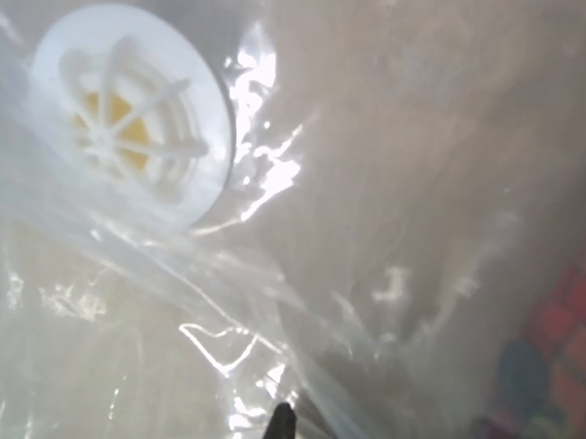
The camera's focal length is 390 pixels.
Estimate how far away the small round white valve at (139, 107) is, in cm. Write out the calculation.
Actual size ≈ 4.9 cm
Endpoints: (43, 37), (229, 173)
Size in pixels = √((229 − 43)² + (173 − 37)²) = 230 px
Distance from the camera = focal length × actual size ÷ size in pixels = 390 × 4.9 ÷ 230 = 8.3 cm
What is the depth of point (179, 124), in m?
0.087
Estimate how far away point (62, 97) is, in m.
0.089
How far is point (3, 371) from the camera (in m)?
0.109
